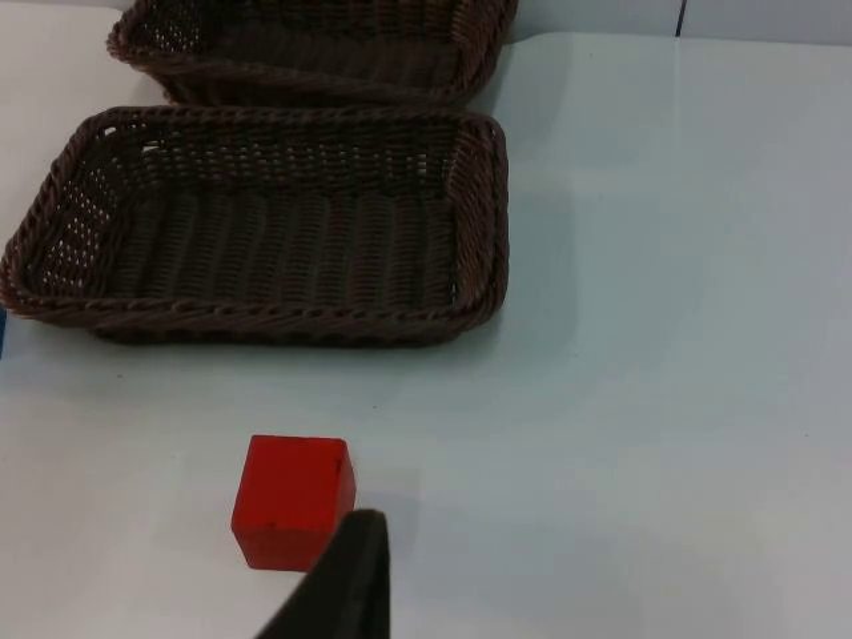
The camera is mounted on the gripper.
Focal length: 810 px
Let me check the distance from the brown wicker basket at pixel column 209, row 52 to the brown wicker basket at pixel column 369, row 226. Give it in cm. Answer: 26 cm.
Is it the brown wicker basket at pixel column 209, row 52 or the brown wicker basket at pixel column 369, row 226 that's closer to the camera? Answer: The brown wicker basket at pixel column 369, row 226.
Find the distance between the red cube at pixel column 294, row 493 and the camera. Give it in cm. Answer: 38 cm.
